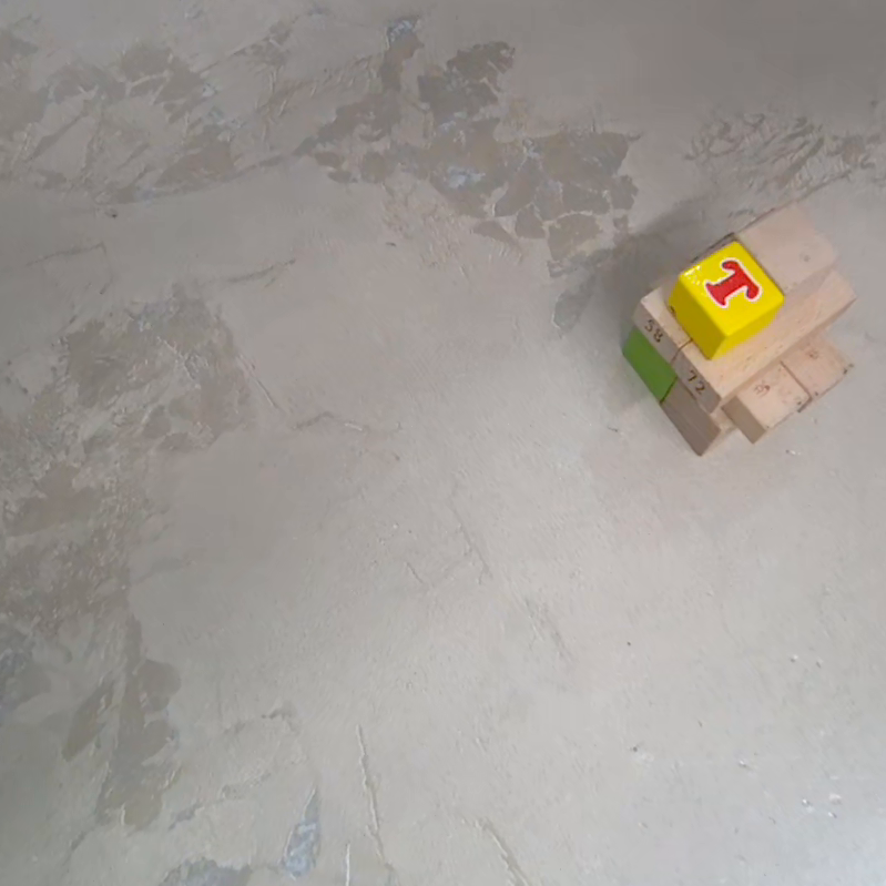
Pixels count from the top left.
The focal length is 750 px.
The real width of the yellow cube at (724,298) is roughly four centimetres.
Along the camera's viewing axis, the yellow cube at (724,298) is twenty-seven centimetres out.
